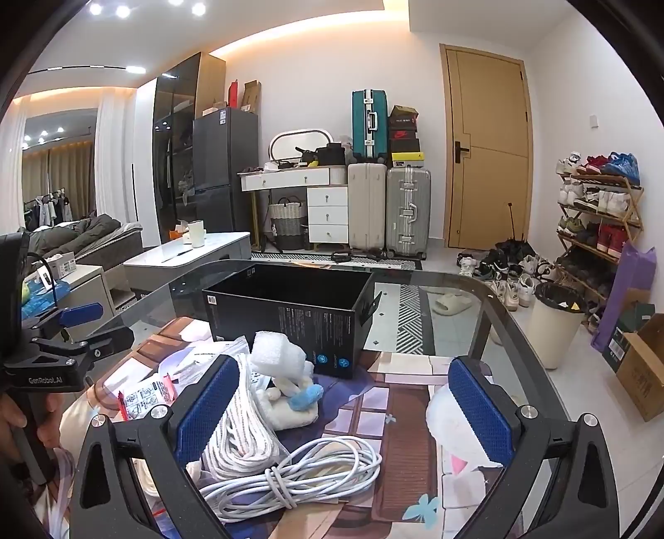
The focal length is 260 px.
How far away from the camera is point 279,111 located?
2.05m

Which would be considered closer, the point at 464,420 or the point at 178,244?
the point at 464,420

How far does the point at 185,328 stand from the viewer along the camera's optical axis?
1.012 feet

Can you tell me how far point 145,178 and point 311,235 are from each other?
7.561 ft

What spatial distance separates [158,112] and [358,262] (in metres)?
2.96

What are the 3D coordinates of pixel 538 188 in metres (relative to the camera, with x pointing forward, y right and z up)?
(1.742, 1.830, 0.936)

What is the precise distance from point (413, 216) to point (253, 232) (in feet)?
4.85

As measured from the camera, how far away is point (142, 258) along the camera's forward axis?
1024 millimetres

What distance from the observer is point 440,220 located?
2.23m

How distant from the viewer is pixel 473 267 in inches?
60.17

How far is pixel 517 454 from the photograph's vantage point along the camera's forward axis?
44 mm

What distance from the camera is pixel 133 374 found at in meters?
0.21

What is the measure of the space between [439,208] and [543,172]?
1.14 metres

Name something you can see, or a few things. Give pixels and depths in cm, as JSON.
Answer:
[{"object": "bin", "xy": [556, 328], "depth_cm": 65.4}, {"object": "box", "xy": [291, 307], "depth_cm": 22.2}]

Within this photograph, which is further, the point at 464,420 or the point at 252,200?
the point at 252,200

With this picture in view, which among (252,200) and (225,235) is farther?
(252,200)

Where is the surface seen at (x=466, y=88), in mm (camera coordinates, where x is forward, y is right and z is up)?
(1616, 1133, 1842)

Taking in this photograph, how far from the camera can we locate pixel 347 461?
0.14 m
